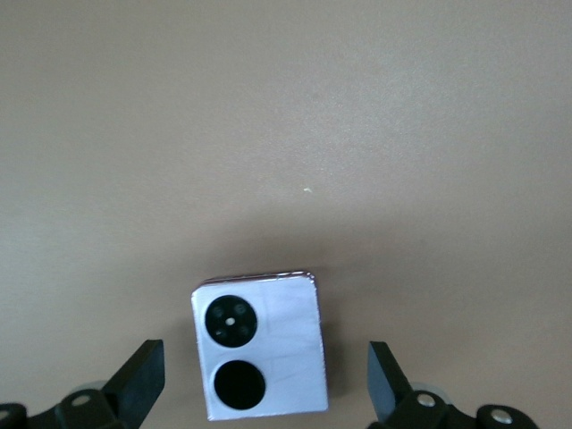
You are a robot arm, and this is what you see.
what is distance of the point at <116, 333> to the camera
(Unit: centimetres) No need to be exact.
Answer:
22cm
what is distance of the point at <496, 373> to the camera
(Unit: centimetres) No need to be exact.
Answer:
21cm
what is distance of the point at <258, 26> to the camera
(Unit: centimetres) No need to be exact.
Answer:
20cm
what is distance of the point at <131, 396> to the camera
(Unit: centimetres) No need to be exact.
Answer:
12cm
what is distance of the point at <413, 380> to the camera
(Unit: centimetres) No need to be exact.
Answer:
21cm
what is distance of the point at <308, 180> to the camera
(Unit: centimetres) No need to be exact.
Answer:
21cm
